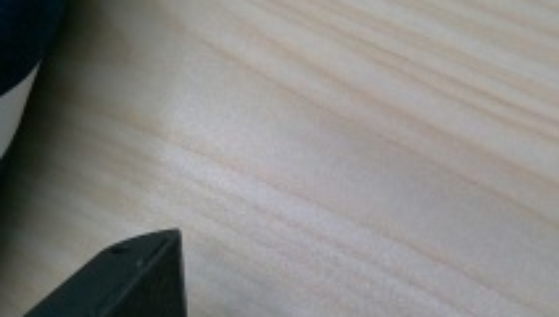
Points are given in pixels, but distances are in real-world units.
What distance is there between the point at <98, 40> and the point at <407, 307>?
10.0 cm.

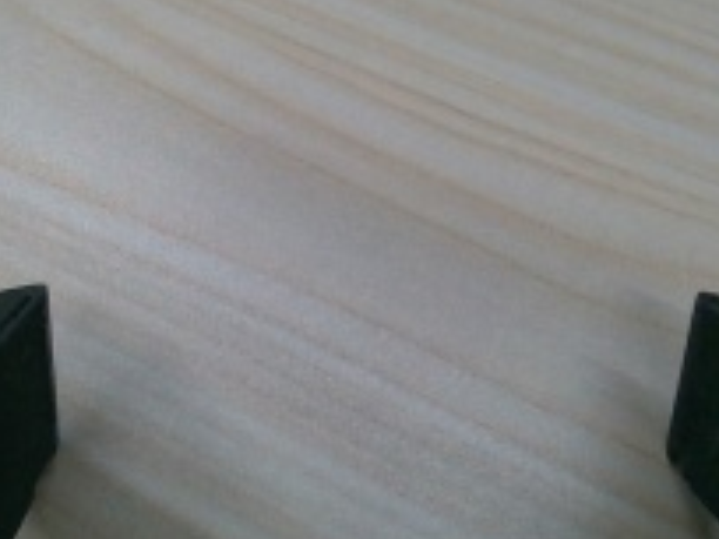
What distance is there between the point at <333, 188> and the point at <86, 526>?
6.3 cm.

